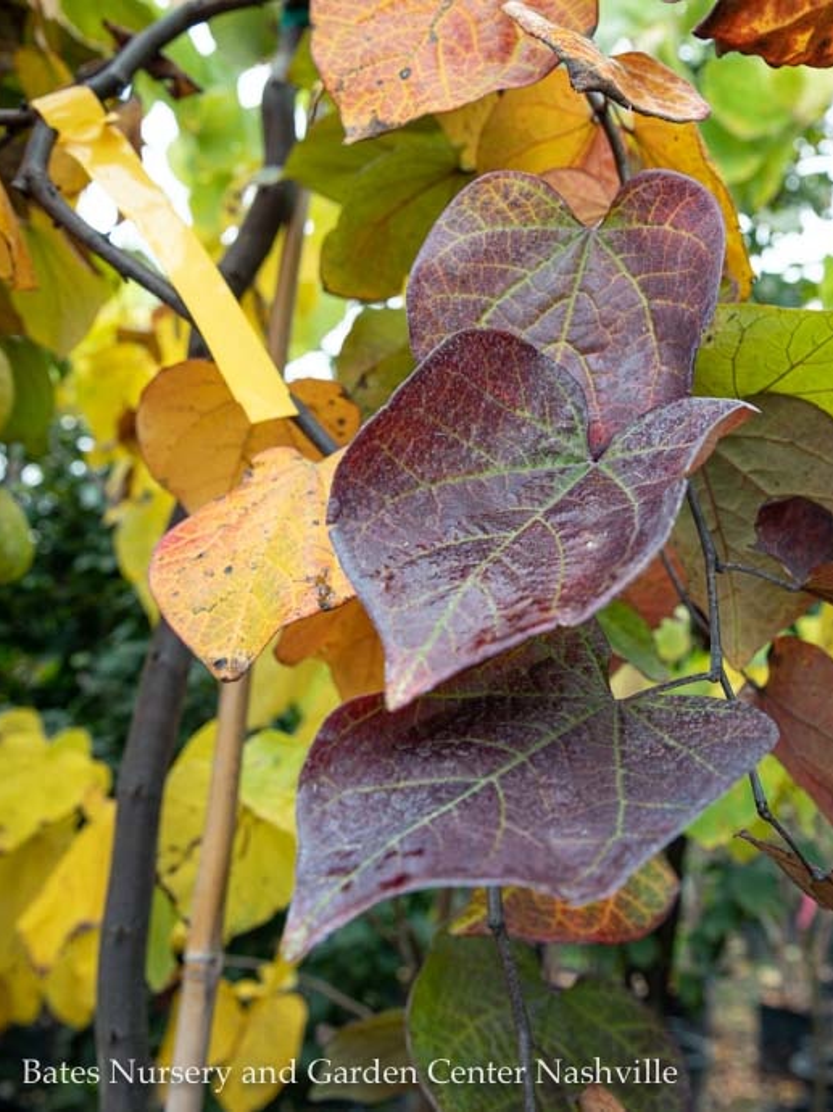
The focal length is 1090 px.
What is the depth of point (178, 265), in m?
0.267
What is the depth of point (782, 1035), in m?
3.686
